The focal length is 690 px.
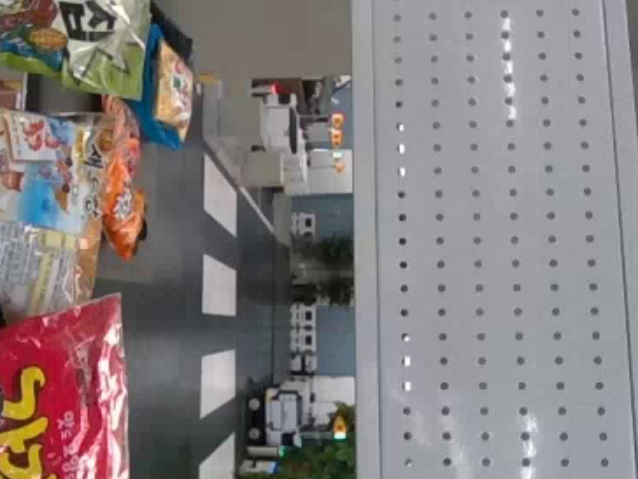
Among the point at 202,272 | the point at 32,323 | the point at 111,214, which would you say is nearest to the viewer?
the point at 32,323

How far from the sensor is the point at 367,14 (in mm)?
493

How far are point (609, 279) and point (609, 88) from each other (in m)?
0.13

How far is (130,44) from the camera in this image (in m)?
0.51

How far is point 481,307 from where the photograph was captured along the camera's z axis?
46.8 centimetres

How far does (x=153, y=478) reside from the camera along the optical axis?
4.51 metres

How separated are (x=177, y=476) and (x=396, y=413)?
16.514 ft

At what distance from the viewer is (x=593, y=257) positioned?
18.55 inches

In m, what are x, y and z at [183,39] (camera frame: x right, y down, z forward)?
(-0.354, -0.522, 1.764)

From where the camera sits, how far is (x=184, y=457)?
5335 mm

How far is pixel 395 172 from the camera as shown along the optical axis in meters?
0.48

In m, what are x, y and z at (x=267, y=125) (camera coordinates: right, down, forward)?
(-0.549, -1.203, 7.226)

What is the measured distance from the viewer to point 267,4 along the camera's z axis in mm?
1933

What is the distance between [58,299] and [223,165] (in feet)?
21.35

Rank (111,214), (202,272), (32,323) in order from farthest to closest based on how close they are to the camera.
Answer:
(202,272)
(111,214)
(32,323)

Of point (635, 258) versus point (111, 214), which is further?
point (111, 214)

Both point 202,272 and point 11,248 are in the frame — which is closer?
point 11,248

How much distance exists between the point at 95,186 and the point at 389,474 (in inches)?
11.00

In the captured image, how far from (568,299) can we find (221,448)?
21.715ft

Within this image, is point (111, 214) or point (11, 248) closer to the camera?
point (11, 248)

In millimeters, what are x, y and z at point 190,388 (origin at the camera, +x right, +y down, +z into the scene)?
(-1033, 1193, 5507)

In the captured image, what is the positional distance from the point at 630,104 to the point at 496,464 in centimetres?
25.8

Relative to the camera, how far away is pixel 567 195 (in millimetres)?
476
